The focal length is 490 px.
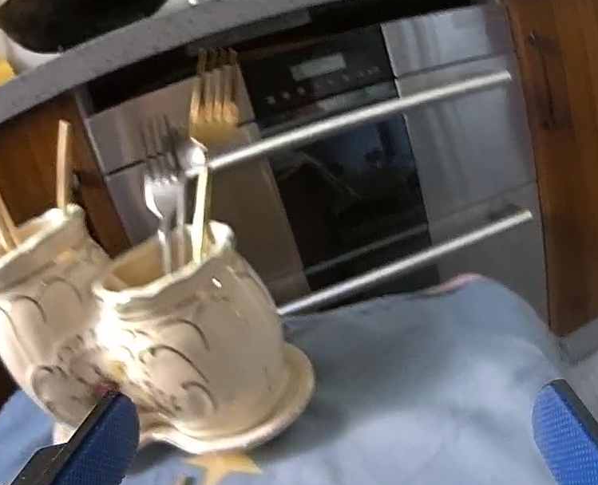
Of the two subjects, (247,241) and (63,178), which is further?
(247,241)

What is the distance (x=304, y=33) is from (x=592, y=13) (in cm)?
48.0

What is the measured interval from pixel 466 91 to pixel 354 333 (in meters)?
0.416

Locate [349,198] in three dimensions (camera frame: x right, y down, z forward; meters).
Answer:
(0.067, -0.059, 0.653)

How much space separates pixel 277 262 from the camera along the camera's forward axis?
2.166ft

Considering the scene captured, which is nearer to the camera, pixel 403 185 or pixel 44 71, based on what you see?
pixel 44 71

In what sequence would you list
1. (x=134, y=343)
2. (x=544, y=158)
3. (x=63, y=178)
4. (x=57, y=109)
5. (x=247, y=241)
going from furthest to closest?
(x=544, y=158), (x=247, y=241), (x=57, y=109), (x=63, y=178), (x=134, y=343)

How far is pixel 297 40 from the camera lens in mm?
601

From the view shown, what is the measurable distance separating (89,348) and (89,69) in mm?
390

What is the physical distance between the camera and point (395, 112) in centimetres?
58.9

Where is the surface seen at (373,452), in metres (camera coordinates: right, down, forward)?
(0.037, 0.108, 0.235)

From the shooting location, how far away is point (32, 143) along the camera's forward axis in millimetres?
540

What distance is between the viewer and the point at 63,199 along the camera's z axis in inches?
10.01

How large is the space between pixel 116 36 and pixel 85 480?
1.742 ft

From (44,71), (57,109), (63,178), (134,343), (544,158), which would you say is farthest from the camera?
(544,158)

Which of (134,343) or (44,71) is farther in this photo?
(44,71)

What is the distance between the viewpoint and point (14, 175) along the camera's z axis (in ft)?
1.790

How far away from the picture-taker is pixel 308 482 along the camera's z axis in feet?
0.758

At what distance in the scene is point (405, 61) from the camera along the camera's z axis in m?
0.608

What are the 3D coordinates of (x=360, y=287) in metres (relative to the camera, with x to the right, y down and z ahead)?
(0.082, 0.060, 0.653)

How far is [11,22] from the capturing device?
25.53 inches

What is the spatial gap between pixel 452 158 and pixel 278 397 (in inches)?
19.82

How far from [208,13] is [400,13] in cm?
26.5
